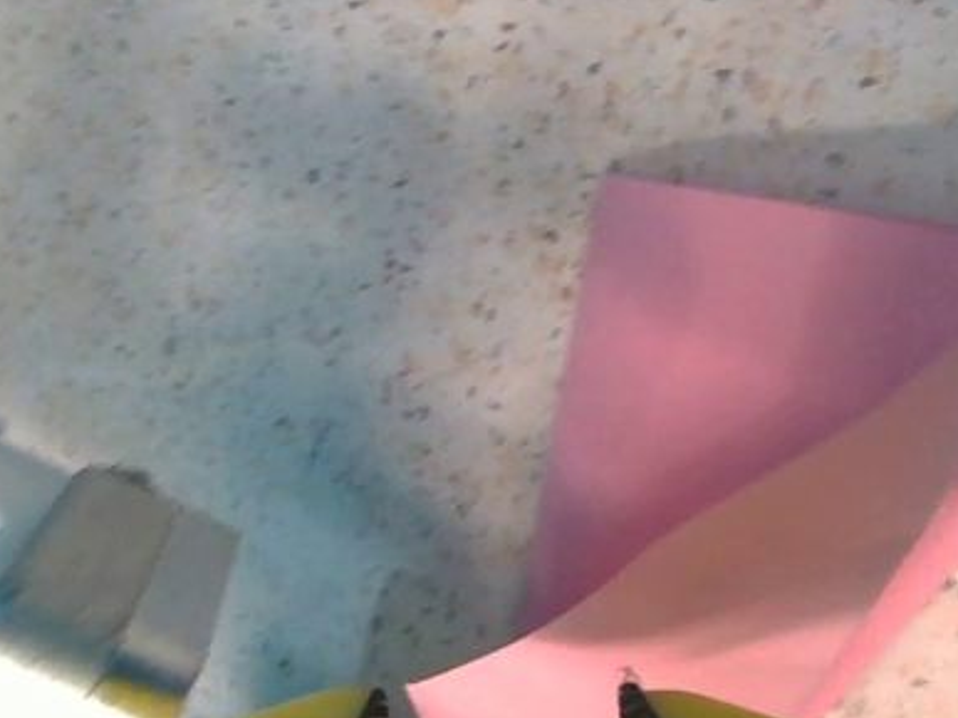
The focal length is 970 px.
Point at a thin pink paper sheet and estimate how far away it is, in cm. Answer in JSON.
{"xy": [810, 402], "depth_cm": 13.3}
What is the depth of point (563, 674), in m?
0.162
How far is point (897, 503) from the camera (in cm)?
12.7
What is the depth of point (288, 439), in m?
0.204
